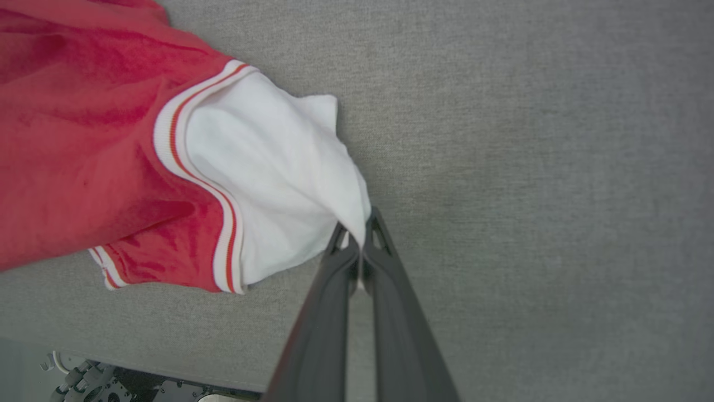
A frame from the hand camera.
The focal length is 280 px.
I need to know which of the white sleeve at (279,172) and point (316,243) is farther from the camera.
point (316,243)
Give me the range from the camera to point (156,206). I need it in centimeters. Roughly is fine. Say it as you would aloud.
fifteen centimetres
farther from camera: point (270,227) or point (172,337)?
point (172,337)
What is the depth value of point (269,319)? I need it in centimeters. Roughly is fine. Say it as you would aloud.
sixteen centimetres
